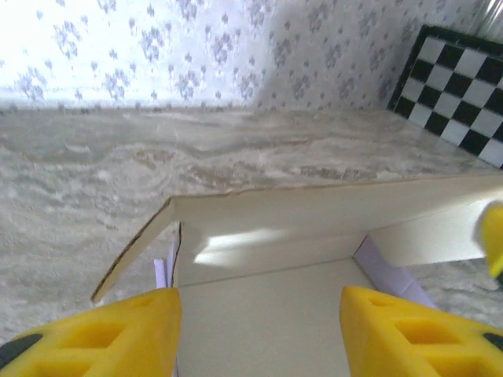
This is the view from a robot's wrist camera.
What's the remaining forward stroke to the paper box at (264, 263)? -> 0.15 m
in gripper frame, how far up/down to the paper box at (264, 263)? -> 0.10 m down
